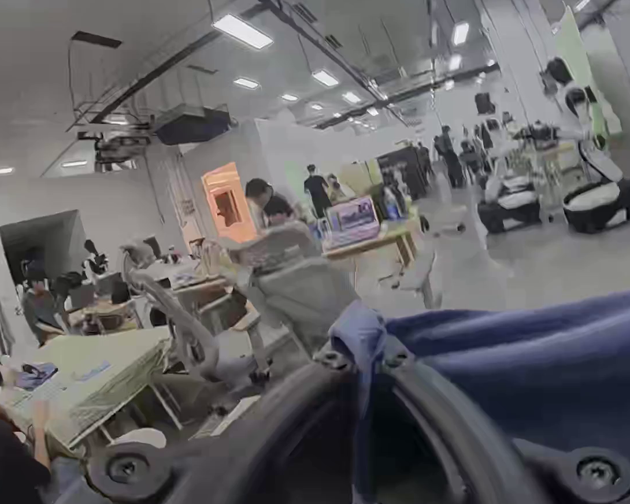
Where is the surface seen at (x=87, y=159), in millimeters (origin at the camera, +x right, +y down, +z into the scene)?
(-5125, -1790, 6077)

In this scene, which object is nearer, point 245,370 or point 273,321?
point 273,321

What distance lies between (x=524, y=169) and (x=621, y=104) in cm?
139.5

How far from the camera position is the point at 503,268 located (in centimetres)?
248.0

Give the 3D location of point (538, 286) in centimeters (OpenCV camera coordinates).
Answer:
(152.6, 29.8, 193.4)

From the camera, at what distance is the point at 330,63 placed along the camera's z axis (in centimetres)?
670.4

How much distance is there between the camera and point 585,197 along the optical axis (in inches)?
84.13

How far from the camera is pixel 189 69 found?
653.3 centimetres

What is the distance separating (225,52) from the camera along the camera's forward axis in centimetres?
619.3

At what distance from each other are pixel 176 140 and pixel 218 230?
2.294 metres

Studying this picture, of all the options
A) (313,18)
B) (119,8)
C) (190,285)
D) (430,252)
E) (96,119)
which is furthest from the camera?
(313,18)

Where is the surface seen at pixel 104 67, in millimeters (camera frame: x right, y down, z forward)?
(-4698, -3651, 5430)

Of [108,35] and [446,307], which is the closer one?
[446,307]

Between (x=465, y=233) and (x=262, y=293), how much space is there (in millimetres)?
3525

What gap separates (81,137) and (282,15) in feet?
15.808

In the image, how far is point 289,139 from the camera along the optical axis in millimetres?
7318

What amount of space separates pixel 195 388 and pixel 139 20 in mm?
5937

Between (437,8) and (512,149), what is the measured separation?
189.97 inches

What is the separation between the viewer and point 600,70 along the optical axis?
2.085m

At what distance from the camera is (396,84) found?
23.002ft

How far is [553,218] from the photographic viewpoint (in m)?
2.873

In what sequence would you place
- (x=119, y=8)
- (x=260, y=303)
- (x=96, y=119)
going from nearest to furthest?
(x=260, y=303), (x=119, y=8), (x=96, y=119)
